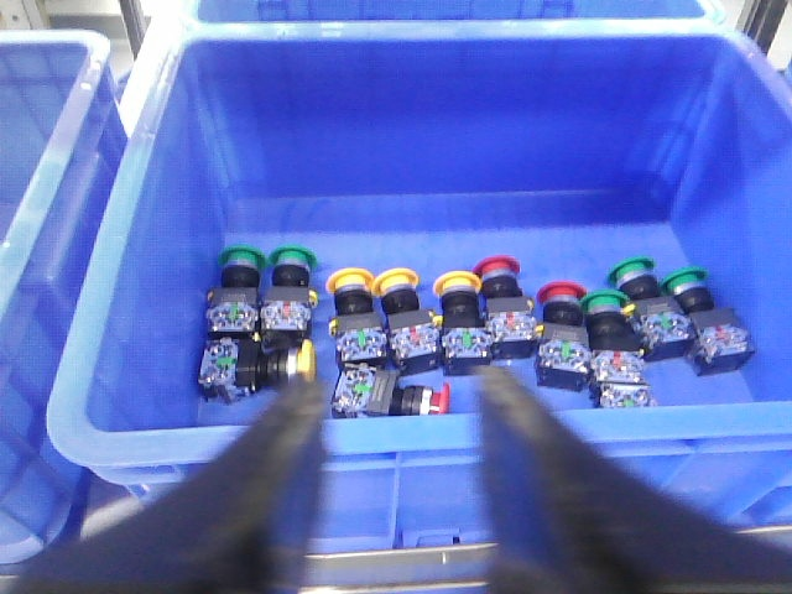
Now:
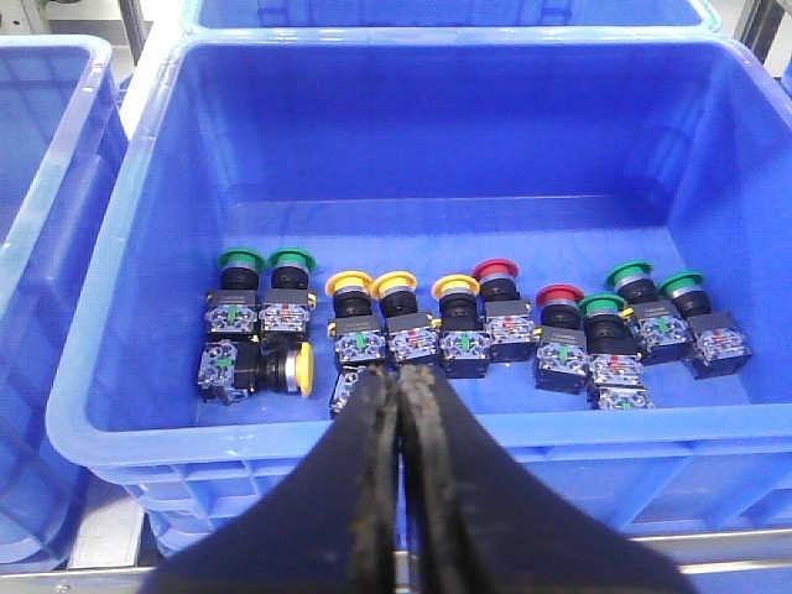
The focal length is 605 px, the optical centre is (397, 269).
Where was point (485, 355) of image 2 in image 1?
[487, 353]
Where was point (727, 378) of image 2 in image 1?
[729, 374]
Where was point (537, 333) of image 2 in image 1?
[539, 330]
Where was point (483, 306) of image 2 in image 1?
[484, 303]
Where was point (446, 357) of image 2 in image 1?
[447, 354]
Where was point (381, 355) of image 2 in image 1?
[383, 353]
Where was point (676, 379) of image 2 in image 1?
[678, 375]
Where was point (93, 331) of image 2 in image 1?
[93, 330]
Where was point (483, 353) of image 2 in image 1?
[484, 350]
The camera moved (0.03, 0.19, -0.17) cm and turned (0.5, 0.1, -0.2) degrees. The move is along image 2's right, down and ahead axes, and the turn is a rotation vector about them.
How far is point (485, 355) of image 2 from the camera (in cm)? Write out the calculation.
In image 1: (487, 353)
Lens distortion: small
With the camera's turn undone = (487, 353) rotated by (-0.5, -0.1, 0.2) degrees = (486, 359)
Shift in y = 359 - 355 = 4 px, too small to triangulate
Depth by eye ≈ 43.5 cm
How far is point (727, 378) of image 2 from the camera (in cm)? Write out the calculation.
In image 1: (729, 374)
Lens distortion: small
With the camera's turn undone = (729, 374) rotated by (-0.5, -0.1, 0.2) degrees = (728, 381)
Shift in y = 381 - 378 = 3 px, too small to triangulate
Depth by eye ≈ 45.5 cm
